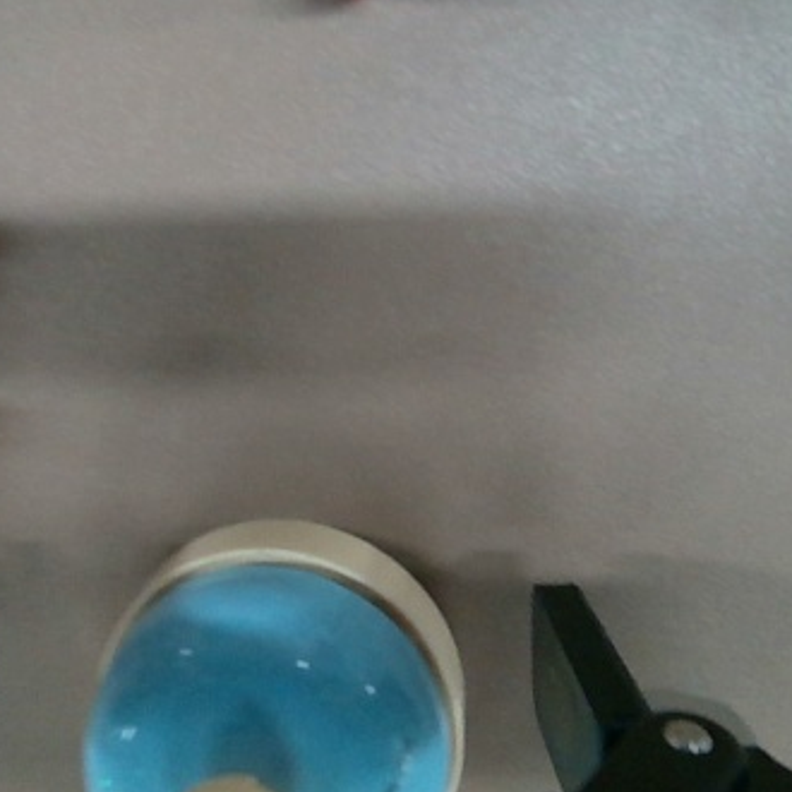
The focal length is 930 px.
Distance from the fingertips to the blue bell: 1.1in.
